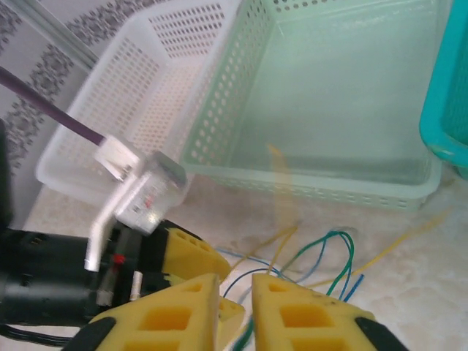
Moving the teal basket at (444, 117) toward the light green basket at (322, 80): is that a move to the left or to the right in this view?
Left.
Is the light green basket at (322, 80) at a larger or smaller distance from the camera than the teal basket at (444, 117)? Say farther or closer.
Farther.
